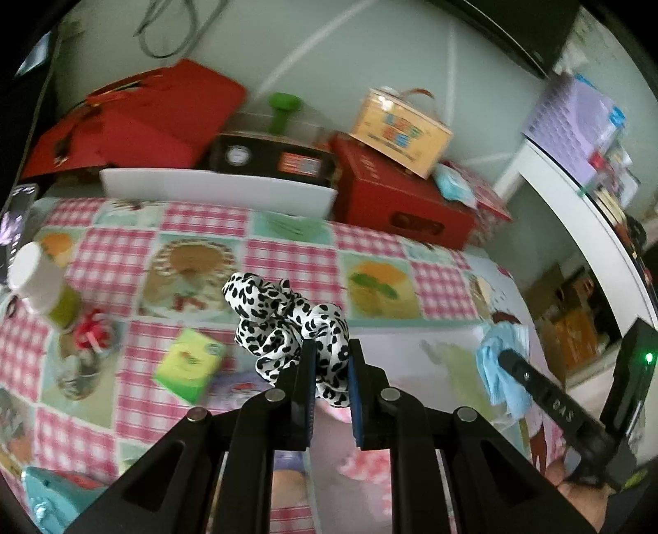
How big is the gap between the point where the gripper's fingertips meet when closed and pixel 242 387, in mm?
114

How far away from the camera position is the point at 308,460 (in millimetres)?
179

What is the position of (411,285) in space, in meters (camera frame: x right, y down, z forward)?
(0.124, 0.005, 0.360)

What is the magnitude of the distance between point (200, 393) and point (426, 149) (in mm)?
562

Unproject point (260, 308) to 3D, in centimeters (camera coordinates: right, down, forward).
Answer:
(-3.6, 1.4, 13.3)

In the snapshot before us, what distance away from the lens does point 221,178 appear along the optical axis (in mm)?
326

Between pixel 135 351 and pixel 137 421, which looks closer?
pixel 137 421

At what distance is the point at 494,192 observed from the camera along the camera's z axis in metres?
0.64

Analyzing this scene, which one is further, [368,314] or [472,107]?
[472,107]

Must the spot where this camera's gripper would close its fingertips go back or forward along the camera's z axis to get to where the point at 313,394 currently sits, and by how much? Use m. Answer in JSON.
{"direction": "back", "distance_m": 0.046}

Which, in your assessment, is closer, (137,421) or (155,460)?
(155,460)

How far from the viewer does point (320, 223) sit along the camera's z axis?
0.37 m

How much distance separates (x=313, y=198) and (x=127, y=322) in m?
0.32

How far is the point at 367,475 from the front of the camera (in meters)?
0.18

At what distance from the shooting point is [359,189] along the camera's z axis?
0.43 metres

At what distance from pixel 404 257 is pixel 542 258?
1.38 meters

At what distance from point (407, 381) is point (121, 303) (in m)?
0.34

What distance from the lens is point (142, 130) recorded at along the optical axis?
24.0 cm

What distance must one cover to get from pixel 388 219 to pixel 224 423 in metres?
0.46

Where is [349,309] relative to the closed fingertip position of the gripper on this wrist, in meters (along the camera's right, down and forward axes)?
(0.027, -0.002, 0.172)

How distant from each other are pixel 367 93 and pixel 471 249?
1.714ft

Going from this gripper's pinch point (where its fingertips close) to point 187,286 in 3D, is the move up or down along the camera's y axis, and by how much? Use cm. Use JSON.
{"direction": "up", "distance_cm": 3.1}

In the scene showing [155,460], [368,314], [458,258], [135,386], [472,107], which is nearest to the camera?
[155,460]

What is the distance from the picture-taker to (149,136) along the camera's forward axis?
0.25m

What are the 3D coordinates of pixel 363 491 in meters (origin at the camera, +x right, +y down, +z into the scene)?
(0.034, 0.199, 0.177)

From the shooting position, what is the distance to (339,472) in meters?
0.18

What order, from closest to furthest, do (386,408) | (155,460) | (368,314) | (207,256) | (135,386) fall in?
(155,460), (386,408), (135,386), (207,256), (368,314)
